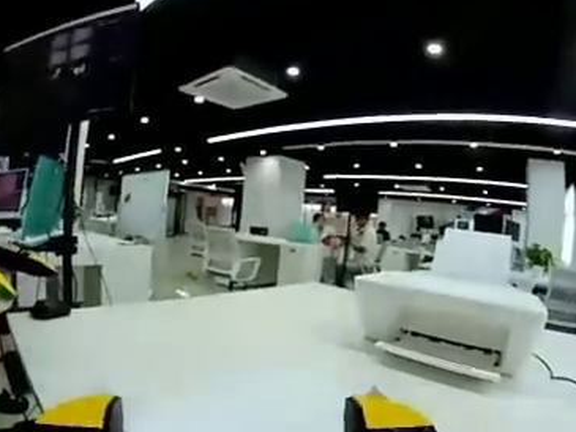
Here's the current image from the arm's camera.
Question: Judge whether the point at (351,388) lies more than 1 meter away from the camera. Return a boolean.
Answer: False

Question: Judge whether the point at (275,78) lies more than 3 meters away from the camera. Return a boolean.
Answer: True

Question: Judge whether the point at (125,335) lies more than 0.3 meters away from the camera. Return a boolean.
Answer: True

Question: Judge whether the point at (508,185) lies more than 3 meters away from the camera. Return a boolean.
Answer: True

